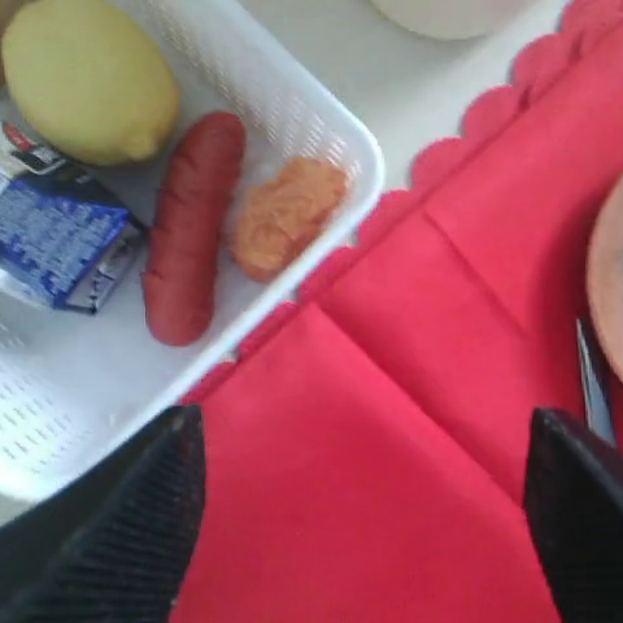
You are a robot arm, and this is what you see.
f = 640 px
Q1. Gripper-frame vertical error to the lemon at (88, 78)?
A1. up 2.3 in

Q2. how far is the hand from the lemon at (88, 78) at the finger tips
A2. about 6.9 in

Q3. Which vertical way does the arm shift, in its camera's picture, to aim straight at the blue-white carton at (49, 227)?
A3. up

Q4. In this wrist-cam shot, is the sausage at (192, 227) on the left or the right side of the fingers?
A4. left

